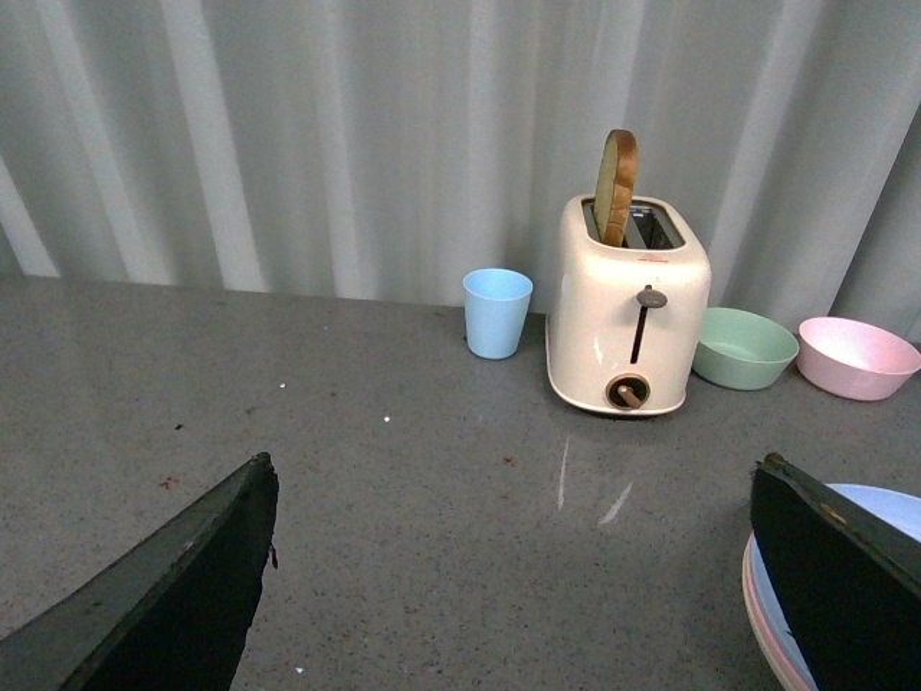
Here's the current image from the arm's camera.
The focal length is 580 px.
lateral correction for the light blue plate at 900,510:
right
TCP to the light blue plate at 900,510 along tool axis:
0.22 m
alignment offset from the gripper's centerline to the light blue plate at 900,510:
right: 0.30 m / down: 0.23 m
